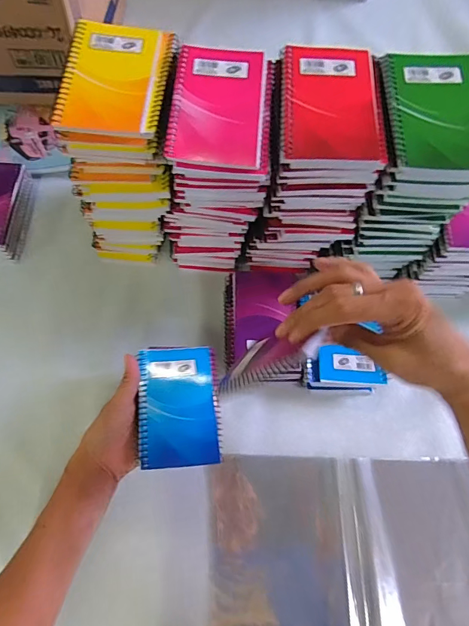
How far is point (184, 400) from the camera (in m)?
0.426
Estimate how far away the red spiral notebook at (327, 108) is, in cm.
35.9
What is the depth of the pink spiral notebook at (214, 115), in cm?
36.0
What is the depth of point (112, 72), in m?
0.367
